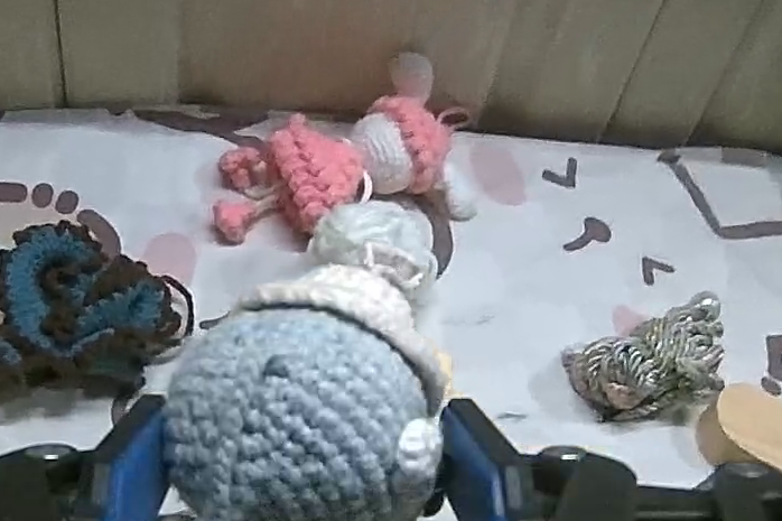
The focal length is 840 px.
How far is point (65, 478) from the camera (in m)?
0.106
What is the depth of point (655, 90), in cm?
50.4
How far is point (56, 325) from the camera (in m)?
0.337
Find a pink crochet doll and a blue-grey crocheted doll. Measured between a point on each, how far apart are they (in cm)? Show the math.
Pink crochet doll: at (306, 169), depth ≈ 42.2 cm
Blue-grey crocheted doll: at (299, 408), depth ≈ 12.6 cm
Gap in the image plane ≈ 5.5 cm
Depth gap = 42.2 − 12.6 = 29.6 cm
Distance = √(gap in the image plane² + depth gap²) = √(5.5² + 29.6²) = 30.1 cm
